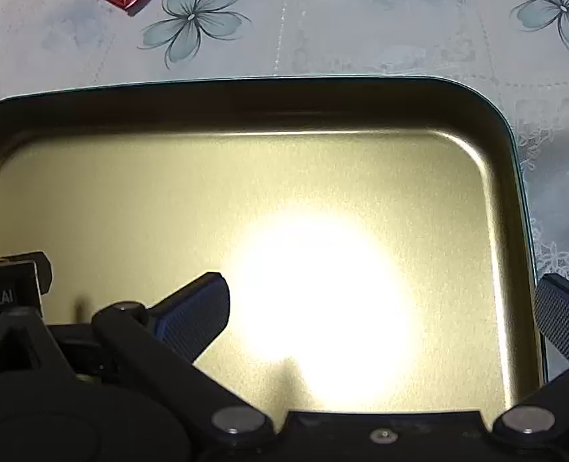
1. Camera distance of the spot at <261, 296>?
22.4 centimetres
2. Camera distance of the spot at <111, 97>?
25.3 centimetres
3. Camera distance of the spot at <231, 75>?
28.6 centimetres
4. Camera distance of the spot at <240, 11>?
31.0 centimetres
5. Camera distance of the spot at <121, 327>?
8.7 centimetres
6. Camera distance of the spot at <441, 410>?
18.9 centimetres
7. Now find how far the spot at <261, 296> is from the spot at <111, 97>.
13.4 centimetres
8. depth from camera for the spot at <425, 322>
20.4 centimetres
